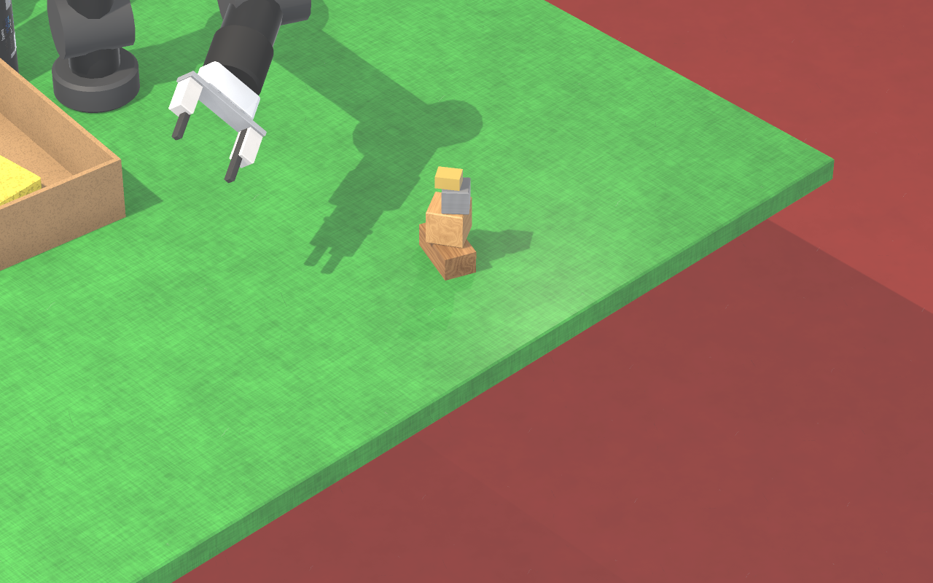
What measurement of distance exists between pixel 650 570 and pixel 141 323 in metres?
1.099

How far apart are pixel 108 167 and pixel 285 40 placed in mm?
398

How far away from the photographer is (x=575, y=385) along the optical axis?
4233mm

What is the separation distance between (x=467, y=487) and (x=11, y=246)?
110.1 centimetres

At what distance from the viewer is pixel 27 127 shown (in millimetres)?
3303

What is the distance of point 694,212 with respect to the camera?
3.209m

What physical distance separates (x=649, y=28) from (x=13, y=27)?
1804 millimetres

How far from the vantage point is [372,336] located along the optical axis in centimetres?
303.9

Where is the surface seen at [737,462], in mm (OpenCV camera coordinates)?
(369, 233, 4105)

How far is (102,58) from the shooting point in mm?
3332

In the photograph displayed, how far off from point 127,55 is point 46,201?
32.2cm

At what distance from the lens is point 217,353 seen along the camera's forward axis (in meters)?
3.016

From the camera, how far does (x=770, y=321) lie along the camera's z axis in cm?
435.2

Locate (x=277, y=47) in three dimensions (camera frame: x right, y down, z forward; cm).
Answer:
(-21.7, -28.1, 346.1)

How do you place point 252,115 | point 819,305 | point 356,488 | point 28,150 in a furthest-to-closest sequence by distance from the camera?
point 819,305, point 356,488, point 28,150, point 252,115

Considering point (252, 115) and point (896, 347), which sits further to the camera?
point (896, 347)

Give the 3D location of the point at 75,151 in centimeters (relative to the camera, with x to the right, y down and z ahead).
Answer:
(-41.9, -14.9, 322.5)

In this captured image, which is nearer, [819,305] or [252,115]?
[252,115]

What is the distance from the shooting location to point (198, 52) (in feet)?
11.321

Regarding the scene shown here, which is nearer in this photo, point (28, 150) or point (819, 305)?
point (28, 150)

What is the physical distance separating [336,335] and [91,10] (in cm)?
51.1

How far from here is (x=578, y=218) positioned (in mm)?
3199

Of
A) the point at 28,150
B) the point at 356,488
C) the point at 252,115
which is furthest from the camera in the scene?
the point at 356,488
